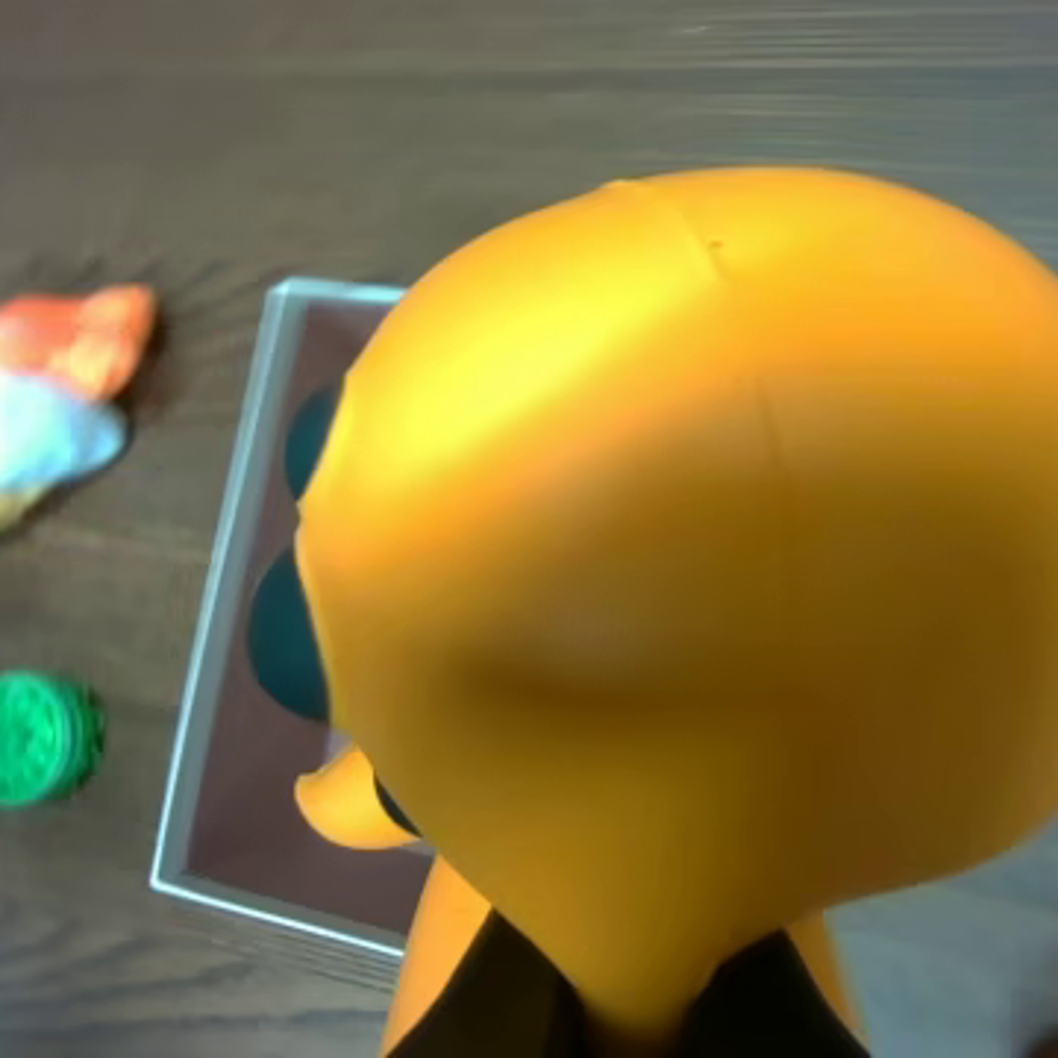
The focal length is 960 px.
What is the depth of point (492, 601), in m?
0.070
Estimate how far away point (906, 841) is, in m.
0.077
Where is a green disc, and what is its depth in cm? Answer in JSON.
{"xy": [30, 718], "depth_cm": 37.4}
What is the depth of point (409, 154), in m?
0.406
